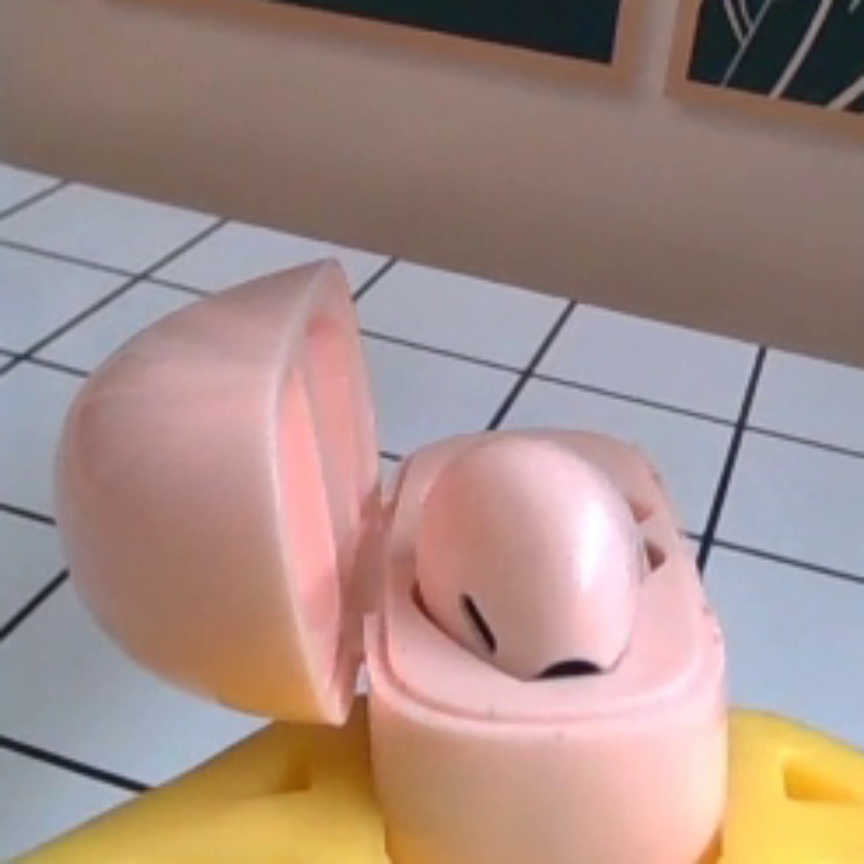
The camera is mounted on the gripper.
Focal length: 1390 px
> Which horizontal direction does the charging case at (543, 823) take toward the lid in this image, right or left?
left
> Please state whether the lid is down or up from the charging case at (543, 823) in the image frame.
up
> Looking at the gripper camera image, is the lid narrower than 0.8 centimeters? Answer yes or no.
No.
